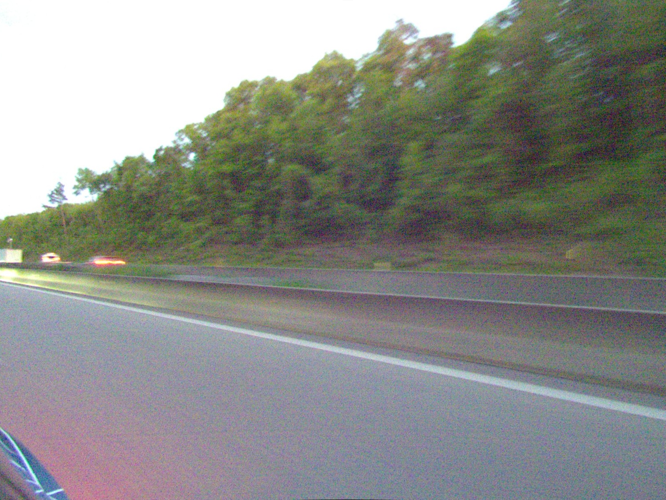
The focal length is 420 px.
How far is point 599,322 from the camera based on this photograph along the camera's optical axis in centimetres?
473

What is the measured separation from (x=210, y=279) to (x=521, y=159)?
104 feet

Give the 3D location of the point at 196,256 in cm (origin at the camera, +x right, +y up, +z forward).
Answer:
(-2012, -96, 6240)

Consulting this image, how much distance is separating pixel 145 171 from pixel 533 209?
2892 inches

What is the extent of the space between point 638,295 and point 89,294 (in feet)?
57.0

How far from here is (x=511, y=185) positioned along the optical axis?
35291 millimetres

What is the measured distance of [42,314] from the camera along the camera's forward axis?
11350mm

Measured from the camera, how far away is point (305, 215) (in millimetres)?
49189

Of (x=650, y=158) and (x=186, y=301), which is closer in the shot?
(x=186, y=301)

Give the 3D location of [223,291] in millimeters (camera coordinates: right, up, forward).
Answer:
(-2652, -971, 10218)

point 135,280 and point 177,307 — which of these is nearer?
point 177,307

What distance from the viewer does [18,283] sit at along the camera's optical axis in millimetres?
24908

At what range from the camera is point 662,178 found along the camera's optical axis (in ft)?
100

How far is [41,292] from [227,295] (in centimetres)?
1365

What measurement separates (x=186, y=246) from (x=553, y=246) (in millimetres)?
53978

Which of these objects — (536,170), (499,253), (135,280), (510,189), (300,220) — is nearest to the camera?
(135,280)

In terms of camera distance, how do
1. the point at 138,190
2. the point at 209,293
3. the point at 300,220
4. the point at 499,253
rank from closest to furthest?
the point at 209,293, the point at 499,253, the point at 300,220, the point at 138,190

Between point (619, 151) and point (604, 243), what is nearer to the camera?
point (604, 243)

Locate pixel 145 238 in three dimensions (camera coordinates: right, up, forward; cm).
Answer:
(-3431, 212, 7752)

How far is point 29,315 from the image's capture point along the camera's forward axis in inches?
434

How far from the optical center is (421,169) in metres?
37.2

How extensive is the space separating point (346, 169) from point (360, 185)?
3618mm

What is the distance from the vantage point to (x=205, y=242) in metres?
64.8
